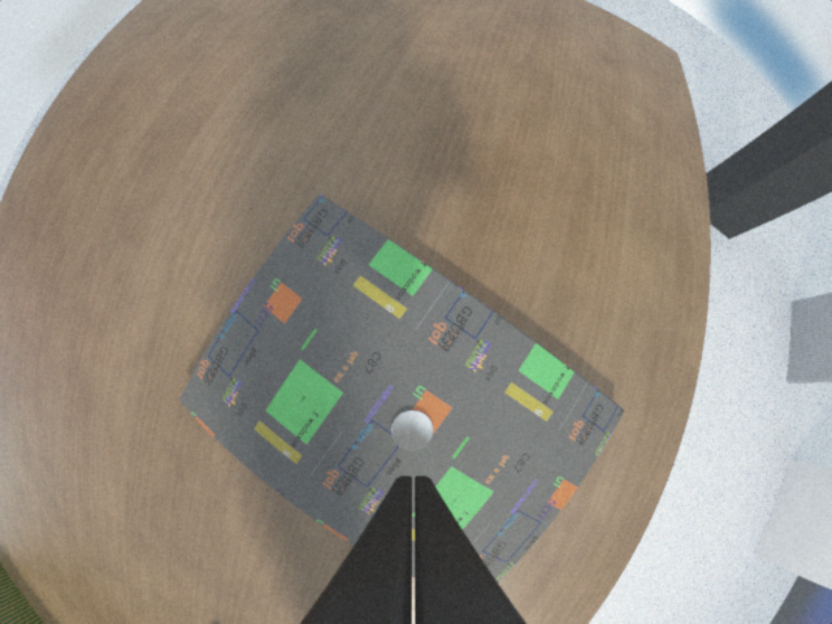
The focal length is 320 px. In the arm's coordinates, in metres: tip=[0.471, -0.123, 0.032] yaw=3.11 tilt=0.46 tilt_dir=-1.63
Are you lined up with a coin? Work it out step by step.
Coin: at (412, 429)
Going straight down, the gripper lands at: (412, 440)
Offset right in the image ≈ 0.000 m
Offset up in the image ≈ 0.005 m
Image right, in the arm's axes = (cos(yaw), sin(yaw)) = (cos(3.11), sin(3.11)) = (-1.000, 0.032)
Image up, in the arm's axes = (-sin(yaw), cos(yaw)) = (-0.032, -1.000)
Move = offset right × image right + offset up × image up = 0.000 × (-1.000, 0.032) + 0.005 × (-0.032, -1.000) = (0.000, -0.005) m
Goal = tip + move = (0.471, -0.123) + (0.000, -0.005) = (0.471, -0.128) m
Length of the move = √(0.000² + (-0.005)²) = 0.005 m
Lined up (within 0.02 m)? 0.005 < 0.02, so yes
